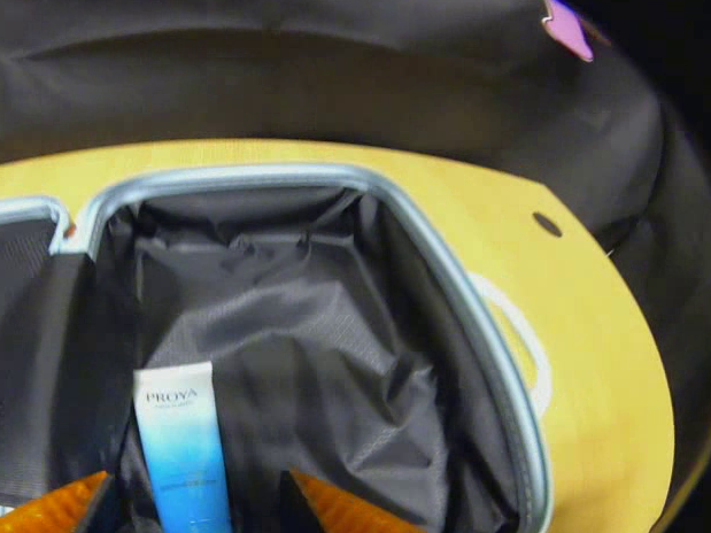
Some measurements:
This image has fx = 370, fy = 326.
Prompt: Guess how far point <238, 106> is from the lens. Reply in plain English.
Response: Estimated at 0.390 m.

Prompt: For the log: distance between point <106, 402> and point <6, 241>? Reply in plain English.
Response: It's about 0.166 m.

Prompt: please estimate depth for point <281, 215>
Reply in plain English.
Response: Estimated at 0.284 m.

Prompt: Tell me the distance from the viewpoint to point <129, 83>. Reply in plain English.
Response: Close to 0.312 m.

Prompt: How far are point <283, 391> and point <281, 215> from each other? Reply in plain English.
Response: About 0.154 m apart.

